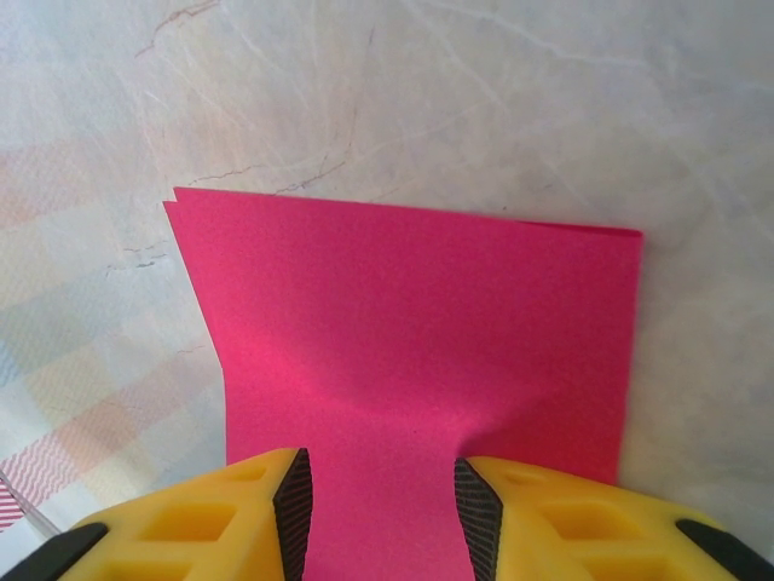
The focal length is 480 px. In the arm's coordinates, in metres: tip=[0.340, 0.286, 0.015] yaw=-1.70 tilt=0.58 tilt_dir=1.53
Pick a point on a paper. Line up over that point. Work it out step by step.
Paper: at (396, 341)
Going straight down, the gripper lands at: (407, 448)
Error right in the image ≈ -0.001 m
Error up in the image ≈ 0.027 m
Image right, in the arm's axes = (cos(yaw), sin(yaw)) = (cos(-1.70), sin(-1.70)) = (-0.129, -0.992)
Image up, in the arm's axes = (-sin(yaw), cos(yaw)) = (0.992, -0.129)
Move = error right · image right + error up · image up = -0.001 · (-0.129, -0.992) + 0.027 · (0.992, -0.129) = (0.027, -0.002) m
Goal = tip + move = (0.340, 0.286) + (0.027, -0.002) = (0.367, 0.284) m
Distance to move = √(0.027² + (-0.002)²) = 0.027 m
Lined up to begin with (within 0.02 m)? 0.027 ≥ 0.02, so no
